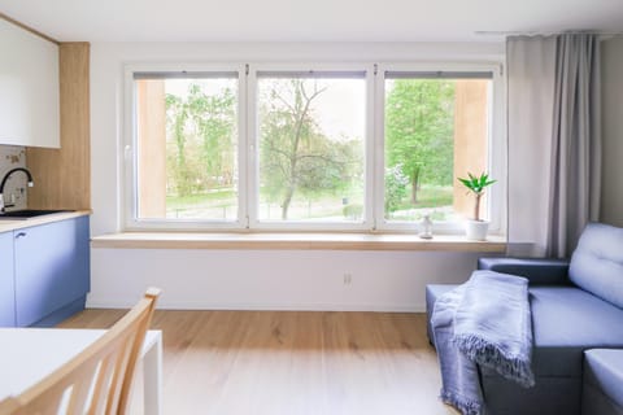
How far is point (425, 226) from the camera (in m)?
3.352
